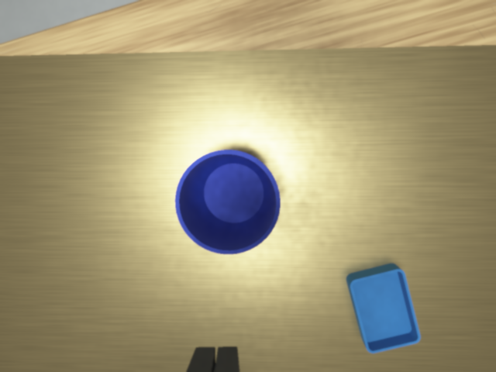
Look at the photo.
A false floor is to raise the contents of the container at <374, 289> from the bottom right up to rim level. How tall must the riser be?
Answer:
0.014 m
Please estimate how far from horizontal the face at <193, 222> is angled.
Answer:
85 deg
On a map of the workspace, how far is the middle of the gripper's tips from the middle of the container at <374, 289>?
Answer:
0.127 m
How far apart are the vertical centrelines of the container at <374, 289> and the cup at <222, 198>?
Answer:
0.157 m
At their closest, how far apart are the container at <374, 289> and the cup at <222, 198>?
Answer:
0.086 m
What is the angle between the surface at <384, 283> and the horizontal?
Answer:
0 deg
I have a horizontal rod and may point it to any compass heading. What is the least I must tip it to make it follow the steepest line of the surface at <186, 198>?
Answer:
85 deg
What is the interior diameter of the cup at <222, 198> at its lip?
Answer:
0.067 m
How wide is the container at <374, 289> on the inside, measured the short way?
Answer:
0.041 m
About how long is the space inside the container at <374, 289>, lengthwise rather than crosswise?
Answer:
0.061 m
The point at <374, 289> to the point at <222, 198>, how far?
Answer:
0.151 m
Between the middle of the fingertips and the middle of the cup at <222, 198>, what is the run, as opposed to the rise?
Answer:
0.047 m
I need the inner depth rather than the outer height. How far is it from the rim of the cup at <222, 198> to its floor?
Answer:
0.051 m
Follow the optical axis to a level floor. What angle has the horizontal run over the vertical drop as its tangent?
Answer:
7 deg
